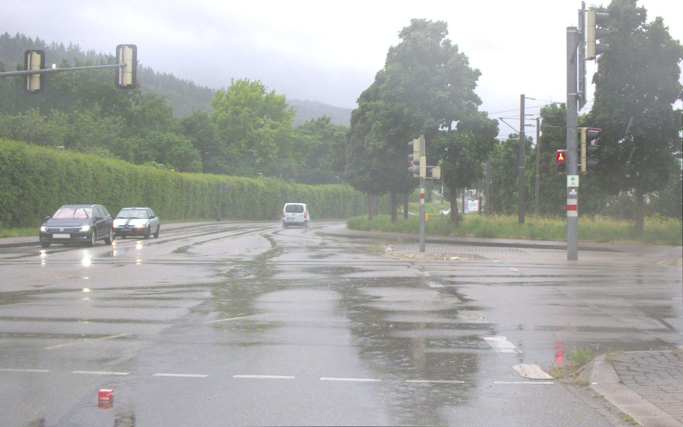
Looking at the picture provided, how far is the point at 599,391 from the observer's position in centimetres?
957

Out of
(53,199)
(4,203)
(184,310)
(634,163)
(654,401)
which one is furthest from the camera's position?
(53,199)

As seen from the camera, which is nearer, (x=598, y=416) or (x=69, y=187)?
(x=598, y=416)

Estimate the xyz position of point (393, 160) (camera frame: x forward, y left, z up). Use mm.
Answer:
(54473, -2419, 2167)

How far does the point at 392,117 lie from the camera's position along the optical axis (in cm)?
5286

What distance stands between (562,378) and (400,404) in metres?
1.82

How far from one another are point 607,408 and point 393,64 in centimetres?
5689

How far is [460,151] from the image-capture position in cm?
5278

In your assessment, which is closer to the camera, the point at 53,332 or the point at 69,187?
the point at 53,332

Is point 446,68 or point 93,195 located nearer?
point 446,68

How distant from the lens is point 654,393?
9.34 m

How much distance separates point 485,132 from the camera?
5451 cm

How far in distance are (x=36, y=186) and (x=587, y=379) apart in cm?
4706

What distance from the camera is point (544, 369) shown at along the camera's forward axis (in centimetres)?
1073

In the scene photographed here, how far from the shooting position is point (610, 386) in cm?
968

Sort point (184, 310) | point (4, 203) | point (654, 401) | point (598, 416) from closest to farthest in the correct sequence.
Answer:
point (598, 416), point (654, 401), point (184, 310), point (4, 203)

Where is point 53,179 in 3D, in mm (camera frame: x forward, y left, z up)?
(56008, 13144, 1342)

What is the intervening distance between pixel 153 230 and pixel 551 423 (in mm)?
45010

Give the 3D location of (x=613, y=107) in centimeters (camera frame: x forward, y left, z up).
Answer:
(4573, -1029, 377)

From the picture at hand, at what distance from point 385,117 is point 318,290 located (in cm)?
3585

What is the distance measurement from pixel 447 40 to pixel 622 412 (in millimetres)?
45376

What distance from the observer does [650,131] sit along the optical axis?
4477cm

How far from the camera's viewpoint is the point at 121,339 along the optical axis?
13.1 metres
